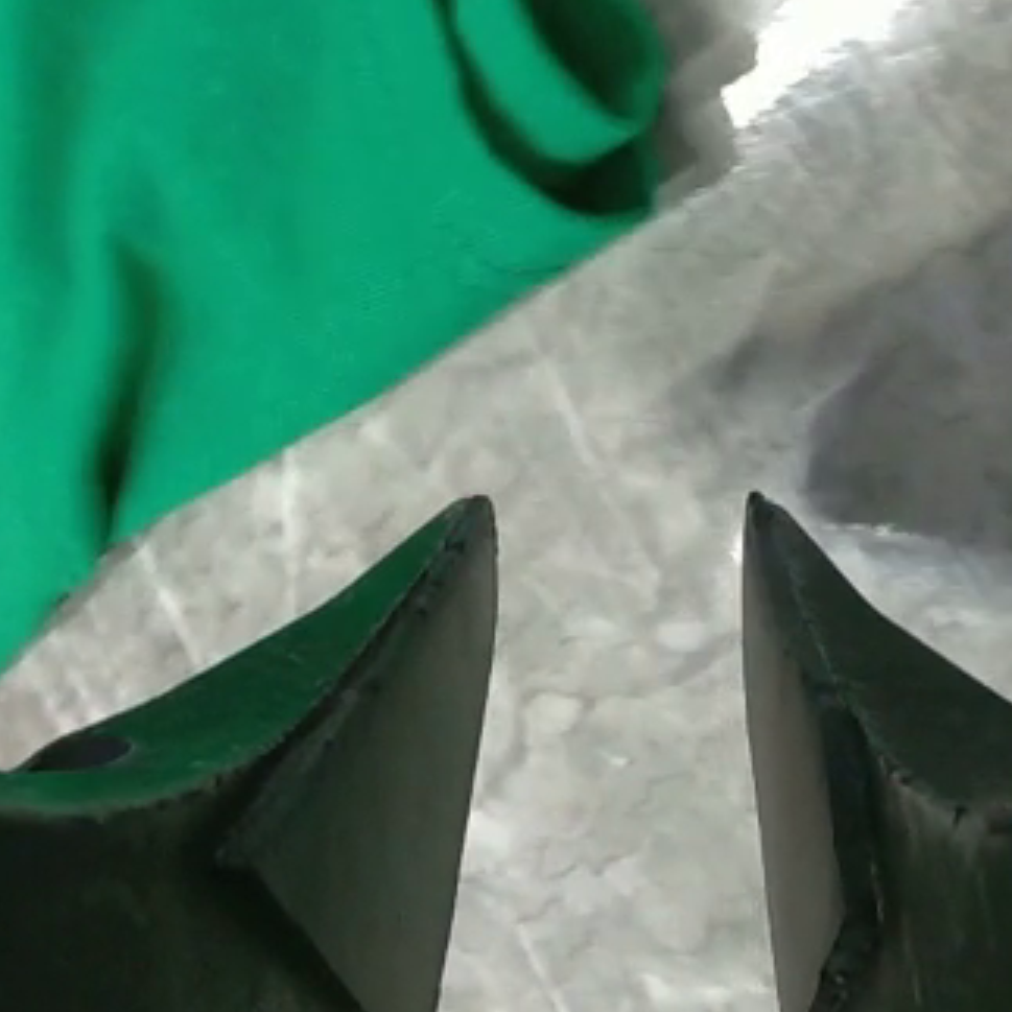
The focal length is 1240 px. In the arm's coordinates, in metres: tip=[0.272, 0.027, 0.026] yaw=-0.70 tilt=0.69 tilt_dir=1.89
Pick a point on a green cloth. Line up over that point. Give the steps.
Green cloth: at (136, 42)
Going straight down, the gripper lands at: (695, 465)
Error right in the image ≈ -0.095 m
Error up in the image ≈ 0.043 m
Image right, in the arm's axes = (cos(yaw), sin(yaw)) = (cos(-0.70), sin(-0.70)) = (0.765, -0.644)
Image up, in the arm's axes = (-sin(yaw), cos(yaw)) = (0.644, 0.765)
Move = error right · image right + error up · image up = -0.095 · (0.765, -0.644) + 0.043 · (0.644, 0.765) = (-0.045, 0.094) m
New position = tip + move = (0.272, 0.027) + (-0.045, 0.094) = (0.227, 0.121) m
Length of the move = √((-0.045)² + 0.094²) = 0.104 m
Lined up before moving (within 0.02 m)? 0.104 ≥ 0.02, so no
